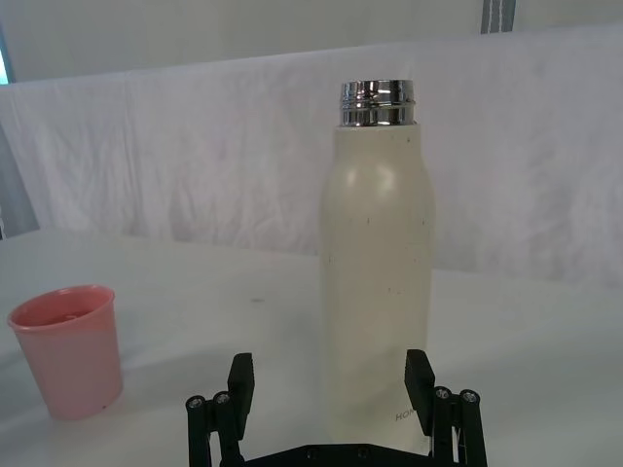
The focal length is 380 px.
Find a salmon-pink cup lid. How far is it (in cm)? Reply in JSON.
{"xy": [66, 348], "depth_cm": 25.8}
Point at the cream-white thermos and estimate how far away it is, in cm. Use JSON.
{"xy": [377, 272], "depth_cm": 20.7}
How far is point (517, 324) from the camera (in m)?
0.389
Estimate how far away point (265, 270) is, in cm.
55.0
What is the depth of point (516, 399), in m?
0.286
